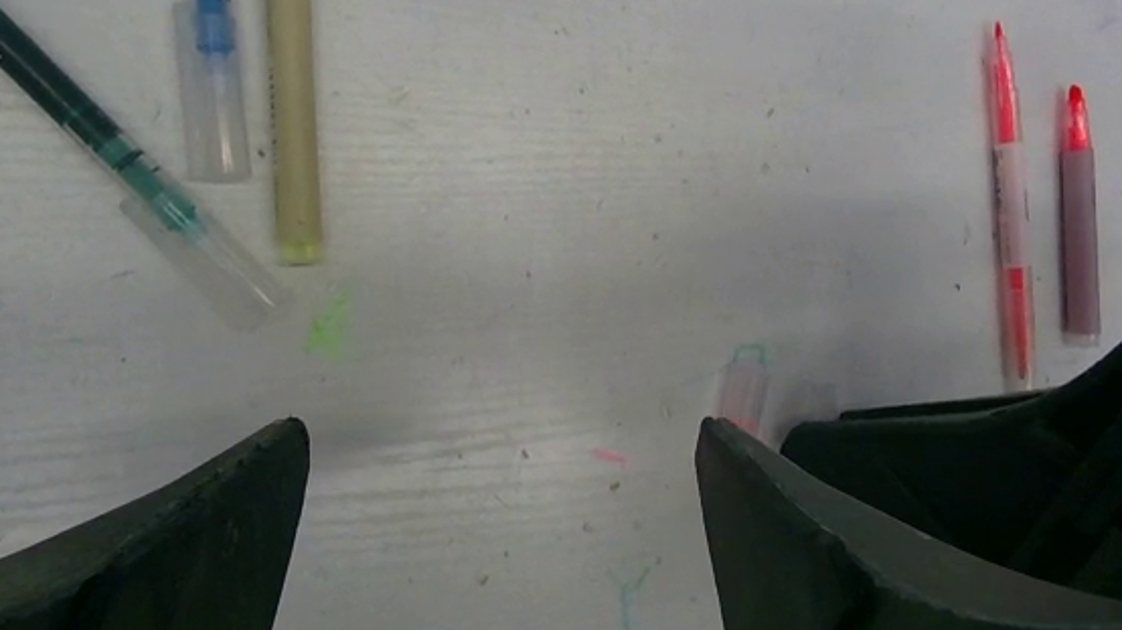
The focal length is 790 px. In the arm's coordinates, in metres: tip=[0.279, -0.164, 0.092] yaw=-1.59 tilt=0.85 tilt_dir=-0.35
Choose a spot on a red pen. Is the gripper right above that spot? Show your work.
Red pen: at (1007, 138)
Where the gripper would land: (416, 374)
Offset right in the image: about 0.225 m
Offset up in the image: about 0.081 m
Image right, in the arm's axes = (cos(yaw), sin(yaw)) = (cos(-1.59), sin(-1.59)) = (-0.019, -1.000)
Image up, in the arm's axes = (-sin(yaw), cos(yaw)) = (1.000, -0.019)
Move = offset right * image right + offset up * image up = 0.225 * (-0.019, -1.000) + 0.081 * (1.000, -0.019) = (0.077, -0.227) m
Target = tip + move = (0.279, -0.164) + (0.077, -0.227) = (0.356, -0.391) m
Length of the move = sqrt(0.077^2 + (-0.227)^2) = 0.240 m
Lined up (within 0.02 m)? 0.240 >= 0.02, so no
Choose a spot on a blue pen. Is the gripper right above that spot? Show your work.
Blue pen: at (205, 23)
Where the gripper would land: (416, 374)
Offset right in the image: about -0.054 m
Offset up in the image: about 0.091 m
Image right, in the arm's axes = (cos(yaw), sin(yaw)) = (cos(-1.59), sin(-1.59)) = (-0.019, -1.000)
Image up, in the arm's axes = (-sin(yaw), cos(yaw)) = (1.000, -0.019)
Move = offset right * image right + offset up * image up = -0.054 * (-0.019, -1.000) + 0.091 * (1.000, -0.019) = (0.092, 0.052) m
Target = tip + move = (0.279, -0.164) + (0.092, 0.052) = (0.371, -0.112) m
Length of the move = sqrt(0.092^2 + 0.052^2) = 0.106 m
Lined up (within 0.02 m)? 0.106 >= 0.02, so no
